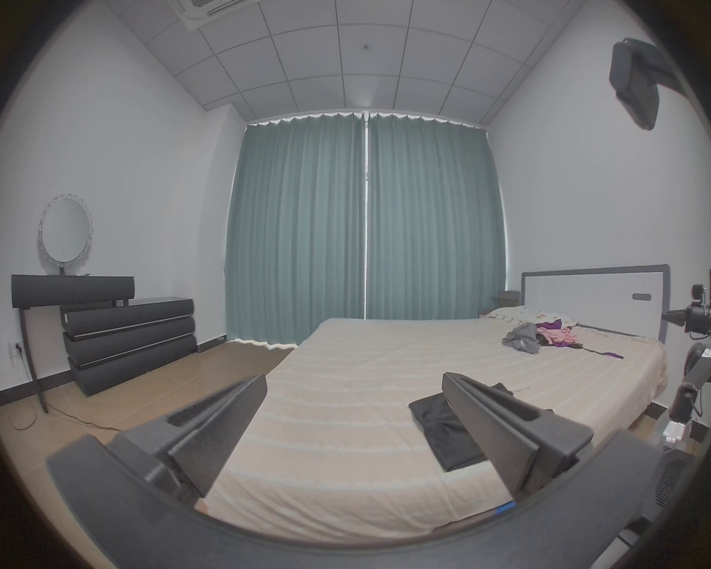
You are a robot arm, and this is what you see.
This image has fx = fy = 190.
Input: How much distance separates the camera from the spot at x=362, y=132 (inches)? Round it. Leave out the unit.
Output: 76
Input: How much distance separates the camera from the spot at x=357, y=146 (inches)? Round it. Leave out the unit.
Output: 76
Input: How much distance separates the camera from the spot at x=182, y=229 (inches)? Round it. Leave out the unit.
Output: 60
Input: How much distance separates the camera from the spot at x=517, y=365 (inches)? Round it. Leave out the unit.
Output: 23
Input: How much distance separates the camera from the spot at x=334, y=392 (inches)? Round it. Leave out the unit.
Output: 20
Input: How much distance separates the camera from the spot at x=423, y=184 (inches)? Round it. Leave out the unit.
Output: 76
